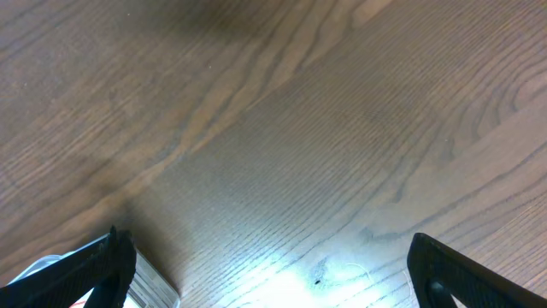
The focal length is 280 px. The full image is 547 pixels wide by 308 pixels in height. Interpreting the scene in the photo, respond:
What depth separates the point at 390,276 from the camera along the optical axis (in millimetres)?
309

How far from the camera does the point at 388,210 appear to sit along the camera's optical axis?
12.00 inches

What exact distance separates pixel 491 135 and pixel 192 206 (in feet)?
1.11

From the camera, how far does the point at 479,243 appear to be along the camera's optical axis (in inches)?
12.15

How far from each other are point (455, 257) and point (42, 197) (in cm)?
37.3

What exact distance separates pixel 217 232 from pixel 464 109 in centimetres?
30.1

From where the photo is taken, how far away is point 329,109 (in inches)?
11.74

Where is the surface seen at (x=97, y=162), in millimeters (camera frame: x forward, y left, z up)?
(297, 187, -10)

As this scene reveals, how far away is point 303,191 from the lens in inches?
11.88

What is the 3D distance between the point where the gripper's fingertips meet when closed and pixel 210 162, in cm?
21.6

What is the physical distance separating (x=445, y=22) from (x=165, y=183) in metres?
0.35

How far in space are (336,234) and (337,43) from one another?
0.21m

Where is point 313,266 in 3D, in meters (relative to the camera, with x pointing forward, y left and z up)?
(0.306, -0.047, -0.126)

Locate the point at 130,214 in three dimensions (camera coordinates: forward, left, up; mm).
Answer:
(301, 153, -67)

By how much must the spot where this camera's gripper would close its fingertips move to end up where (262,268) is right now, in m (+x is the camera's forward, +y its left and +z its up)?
(0.211, 0.009, -0.092)

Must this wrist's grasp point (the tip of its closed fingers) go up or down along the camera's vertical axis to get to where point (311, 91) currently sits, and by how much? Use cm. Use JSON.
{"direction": "up", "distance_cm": 10.1}

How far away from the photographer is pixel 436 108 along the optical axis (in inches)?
11.80

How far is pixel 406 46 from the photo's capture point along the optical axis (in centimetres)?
29.6

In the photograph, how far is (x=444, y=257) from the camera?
0.252 feet

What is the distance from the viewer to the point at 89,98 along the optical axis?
0.29 meters

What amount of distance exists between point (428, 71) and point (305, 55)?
0.14 metres

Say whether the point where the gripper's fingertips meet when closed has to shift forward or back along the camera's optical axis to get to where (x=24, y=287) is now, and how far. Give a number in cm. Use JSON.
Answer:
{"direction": "back", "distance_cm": 3.7}
